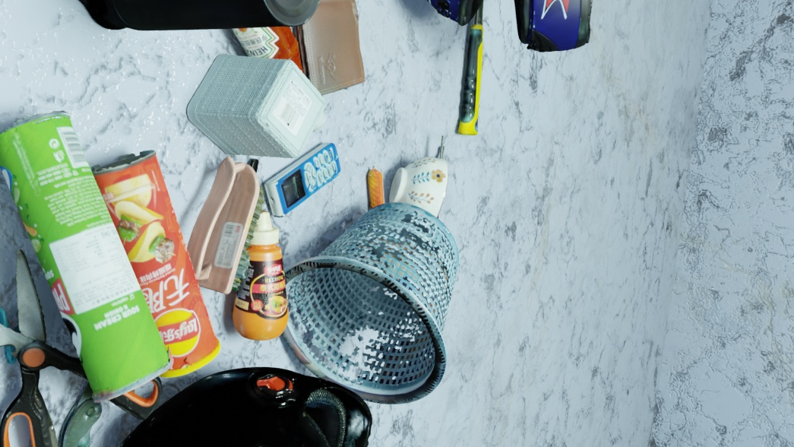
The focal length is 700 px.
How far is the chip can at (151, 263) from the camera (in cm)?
68.2
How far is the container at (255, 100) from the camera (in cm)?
75.7
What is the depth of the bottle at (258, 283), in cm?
82.0
